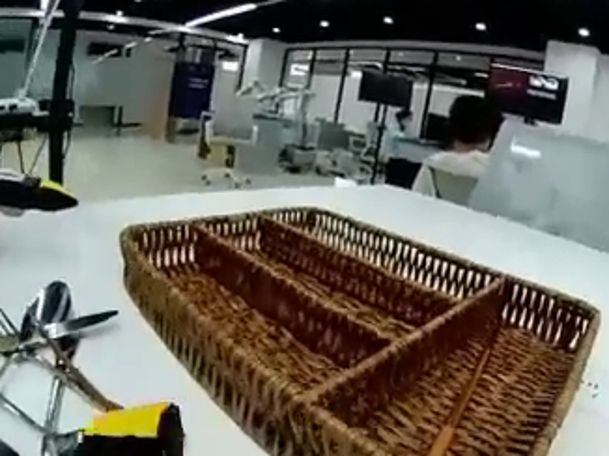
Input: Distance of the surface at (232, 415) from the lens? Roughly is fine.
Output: 0.20 metres
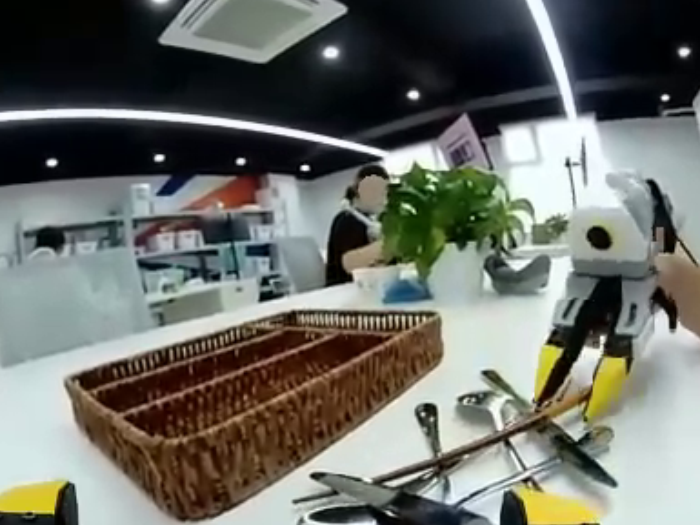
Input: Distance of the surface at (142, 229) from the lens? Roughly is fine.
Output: 4.42 metres
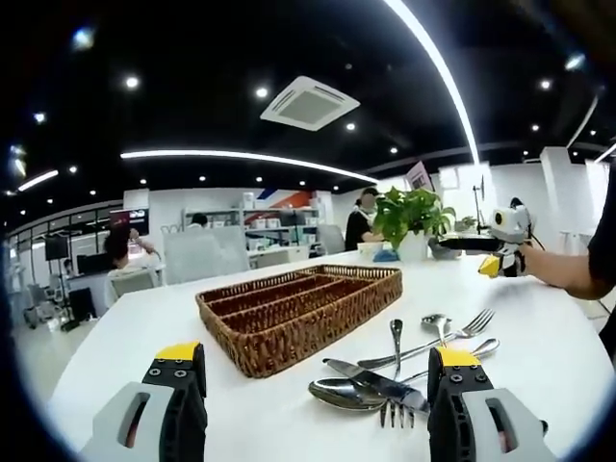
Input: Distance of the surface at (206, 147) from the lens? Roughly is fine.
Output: 2.91 metres
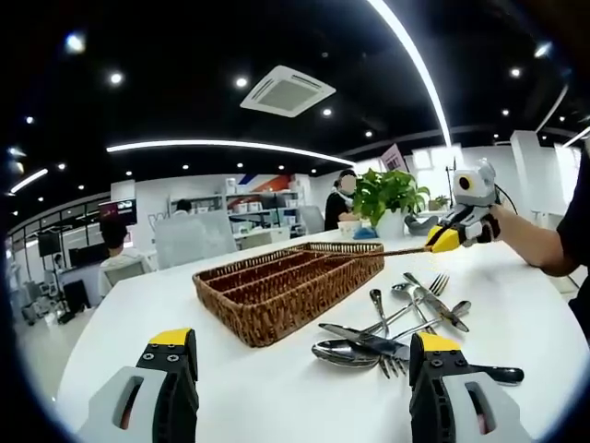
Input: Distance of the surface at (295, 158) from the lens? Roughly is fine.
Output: 5.05 metres
